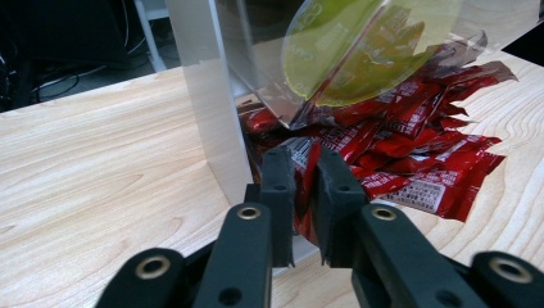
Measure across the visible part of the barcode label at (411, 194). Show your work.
True size ≈ 1.2 cm
Edge pixels: (409, 205), (416, 180)
Apparent size = √((416 - 409)² + (205 - 180)²) = 26 px
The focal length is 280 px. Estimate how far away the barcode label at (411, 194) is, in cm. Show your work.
Depth = focal length × true size / apparent size = 280 × 1.2 / 26 = 12.9 cm
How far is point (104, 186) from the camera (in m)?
0.24
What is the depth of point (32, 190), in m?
0.24
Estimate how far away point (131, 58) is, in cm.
152.3
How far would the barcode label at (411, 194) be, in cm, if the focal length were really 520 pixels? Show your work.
Depth = focal length × true size / apparent size = 520 × 1.2 / 26 = 24.0 cm
